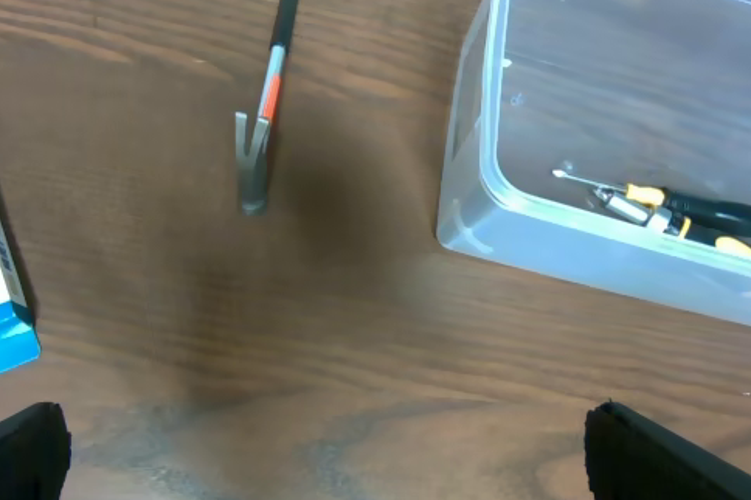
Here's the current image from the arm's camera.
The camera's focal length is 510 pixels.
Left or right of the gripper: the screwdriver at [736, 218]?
right

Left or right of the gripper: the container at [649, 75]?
right

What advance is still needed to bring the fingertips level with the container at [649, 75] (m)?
about 0.323 m

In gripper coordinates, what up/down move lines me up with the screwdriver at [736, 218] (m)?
down by 0.053 m

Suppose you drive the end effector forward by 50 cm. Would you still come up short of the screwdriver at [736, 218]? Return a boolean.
false

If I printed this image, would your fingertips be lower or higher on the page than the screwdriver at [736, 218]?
lower

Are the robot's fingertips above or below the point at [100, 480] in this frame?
above

